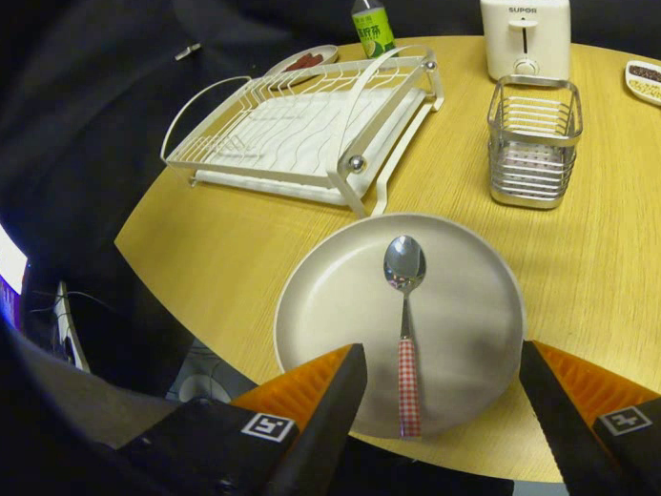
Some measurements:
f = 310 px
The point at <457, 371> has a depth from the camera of 200 mm.
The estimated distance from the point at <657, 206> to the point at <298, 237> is 378 mm.
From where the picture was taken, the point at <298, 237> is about 350 mm away.
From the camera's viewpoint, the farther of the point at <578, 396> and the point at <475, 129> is the point at <475, 129>.
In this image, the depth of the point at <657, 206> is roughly 165 mm.
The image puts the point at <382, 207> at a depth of 308 mm.
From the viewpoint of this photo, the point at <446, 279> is 235 mm away.
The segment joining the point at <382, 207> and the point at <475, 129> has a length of 164 mm.
